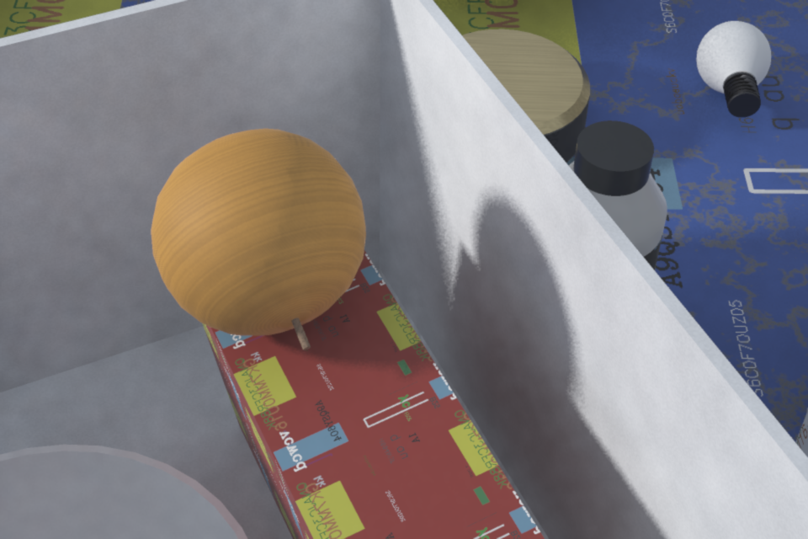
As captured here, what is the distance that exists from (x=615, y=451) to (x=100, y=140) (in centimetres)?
21.7

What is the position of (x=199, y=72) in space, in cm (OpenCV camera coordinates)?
(-7.5, -7.2, 48.3)

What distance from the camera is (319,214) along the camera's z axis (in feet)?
1.308

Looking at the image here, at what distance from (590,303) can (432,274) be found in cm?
13.8

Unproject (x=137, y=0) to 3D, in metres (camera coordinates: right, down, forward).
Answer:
(-0.151, -0.152, 0.749)

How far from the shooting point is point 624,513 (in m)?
0.433

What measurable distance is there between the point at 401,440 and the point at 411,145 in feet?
0.476

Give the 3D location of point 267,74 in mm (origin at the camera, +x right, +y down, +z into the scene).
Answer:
(-52, -73, 498)

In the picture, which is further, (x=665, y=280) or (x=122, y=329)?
(x=665, y=280)

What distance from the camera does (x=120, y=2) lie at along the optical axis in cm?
74.7

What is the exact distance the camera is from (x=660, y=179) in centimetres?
65.2

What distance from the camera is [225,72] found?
19.25 inches

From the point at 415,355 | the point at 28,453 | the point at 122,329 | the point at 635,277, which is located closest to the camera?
the point at 635,277

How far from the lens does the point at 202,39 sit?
1.555 feet

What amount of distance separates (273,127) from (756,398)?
24.2cm

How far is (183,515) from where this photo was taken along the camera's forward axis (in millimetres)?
481

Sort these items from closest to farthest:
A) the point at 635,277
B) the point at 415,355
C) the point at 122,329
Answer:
1. the point at 635,277
2. the point at 415,355
3. the point at 122,329

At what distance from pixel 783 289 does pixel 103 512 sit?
316mm

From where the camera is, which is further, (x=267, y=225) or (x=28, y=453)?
(x=28, y=453)

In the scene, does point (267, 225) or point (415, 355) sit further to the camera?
point (415, 355)

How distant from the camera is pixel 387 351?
0.432m

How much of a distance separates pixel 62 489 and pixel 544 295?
0.640 feet

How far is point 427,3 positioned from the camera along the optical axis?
0.461 metres
